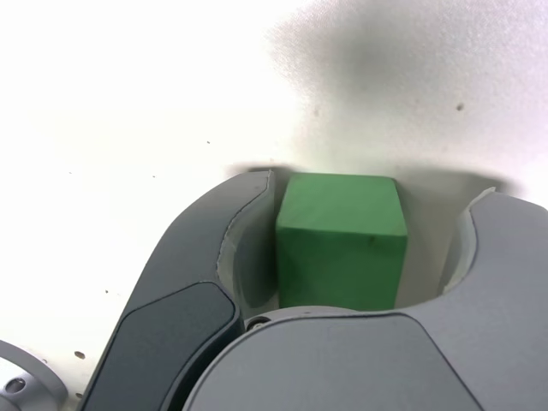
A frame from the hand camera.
| the green cube at 343,230 depth | 103 mm |
| the spot at pixel 429,122 camera distance | 117 mm |
| extra camera distance the spot at pixel 181,96 compared to the spot at pixel 512,297 | 69 mm |
| Distance (the green cube at 343,230, the spot at pixel 429,122) | 52 mm |
| the spot at pixel 142,118 depth (from camera) | 138 mm |
| depth of the spot at pixel 231,115 | 130 mm |
| measured depth of the spot at pixel 104,89 | 135 mm |
